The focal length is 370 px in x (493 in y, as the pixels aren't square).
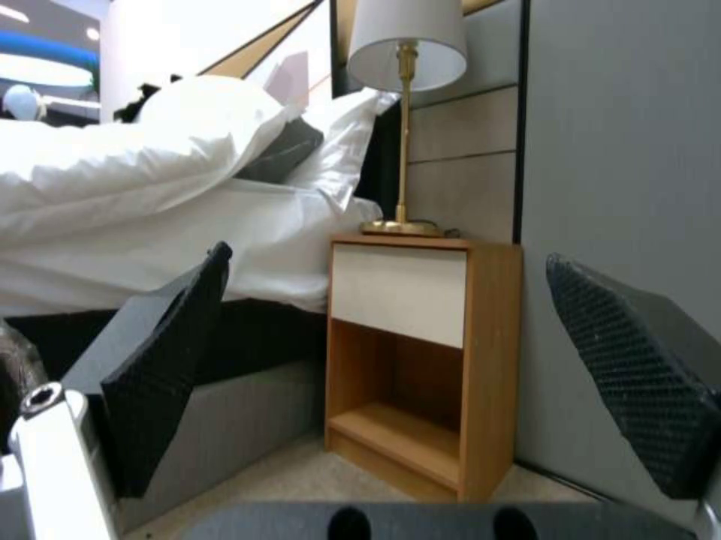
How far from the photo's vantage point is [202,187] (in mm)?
706

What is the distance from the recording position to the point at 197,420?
755mm

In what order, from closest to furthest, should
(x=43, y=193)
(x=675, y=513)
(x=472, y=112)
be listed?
1. (x=43, y=193)
2. (x=675, y=513)
3. (x=472, y=112)

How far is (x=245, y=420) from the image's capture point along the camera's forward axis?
849 millimetres

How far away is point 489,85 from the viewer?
971 millimetres

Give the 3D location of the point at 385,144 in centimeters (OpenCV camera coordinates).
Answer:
(8.0, -30.7, 117.7)

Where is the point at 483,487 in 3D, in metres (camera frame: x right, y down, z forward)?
(0.266, 0.353, 0.788)

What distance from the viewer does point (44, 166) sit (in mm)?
522

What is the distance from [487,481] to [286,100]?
1230 mm

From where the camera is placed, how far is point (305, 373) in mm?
989

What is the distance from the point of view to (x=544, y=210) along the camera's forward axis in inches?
34.96

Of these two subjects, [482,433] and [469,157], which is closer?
[482,433]

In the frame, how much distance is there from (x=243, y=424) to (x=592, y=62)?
100.8cm

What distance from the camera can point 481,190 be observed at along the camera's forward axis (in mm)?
997

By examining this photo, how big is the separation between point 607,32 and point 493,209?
0.378 m

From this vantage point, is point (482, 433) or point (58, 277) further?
point (482, 433)

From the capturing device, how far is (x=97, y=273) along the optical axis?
59.7 centimetres

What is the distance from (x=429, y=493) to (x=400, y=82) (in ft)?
2.684

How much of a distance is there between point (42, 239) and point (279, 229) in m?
0.428

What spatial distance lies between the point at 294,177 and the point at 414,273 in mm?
447

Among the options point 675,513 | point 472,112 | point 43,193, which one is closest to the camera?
point 43,193

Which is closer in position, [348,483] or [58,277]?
[58,277]

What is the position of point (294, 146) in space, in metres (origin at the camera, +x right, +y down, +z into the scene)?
(-0.181, -0.257, 1.000)
